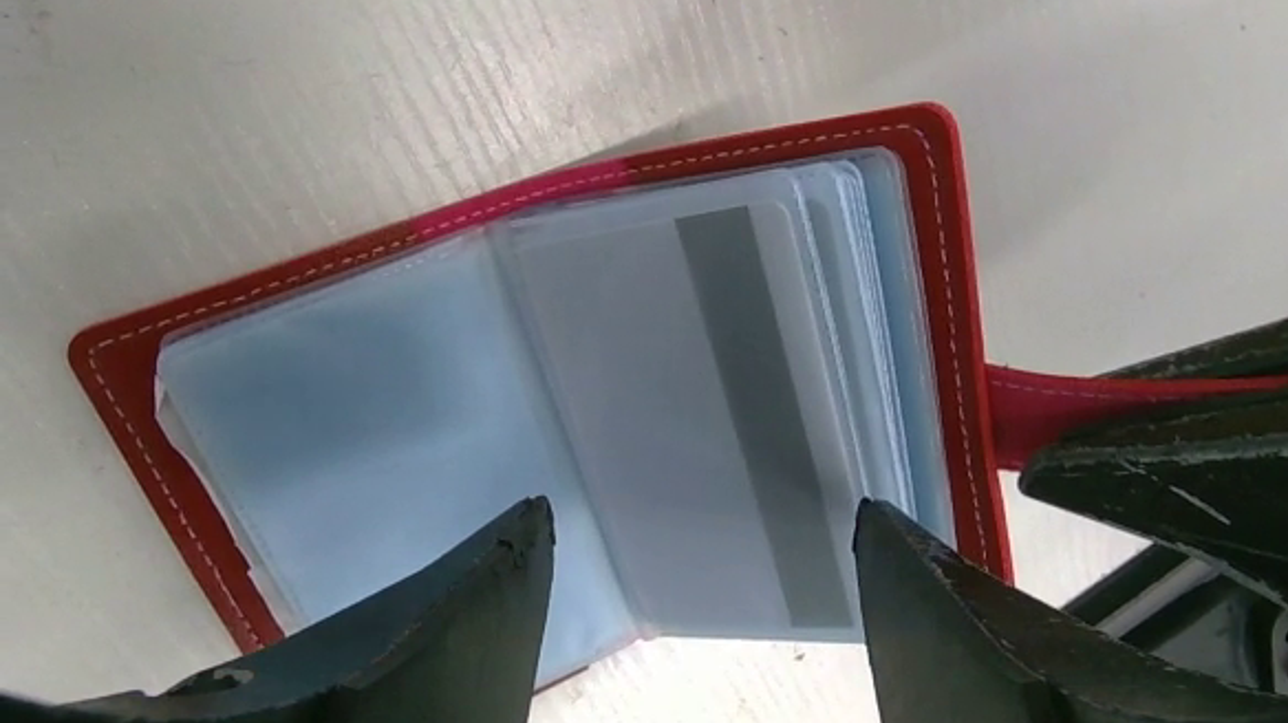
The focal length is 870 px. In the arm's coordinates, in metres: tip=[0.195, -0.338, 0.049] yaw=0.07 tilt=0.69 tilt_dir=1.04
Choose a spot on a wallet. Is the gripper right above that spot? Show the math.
Wallet: at (709, 344)
Where the gripper would land: (665, 485)
Offset right in the picture ~ 0.004 m
Offset up in the picture ~ 0.029 m
Picture right, in the arm's axes = (cos(yaw), sin(yaw)) = (cos(0.07), sin(0.07)) = (0.998, 0.070)
Picture up, in the arm's axes = (-sin(yaw), cos(yaw)) = (-0.070, 0.998)
Move = offset right * picture right + offset up * picture up = 0.004 * (0.998, 0.070) + 0.029 * (-0.070, 0.998) = (0.002, 0.029) m
New position = tip + move = (0.195, -0.338) + (0.002, 0.029) = (0.197, -0.309) m
Distance to move = sqrt(0.002**2 + 0.029**2) = 0.029 m
Lined up (within 0.02 m)? 0.029 >= 0.02, so no
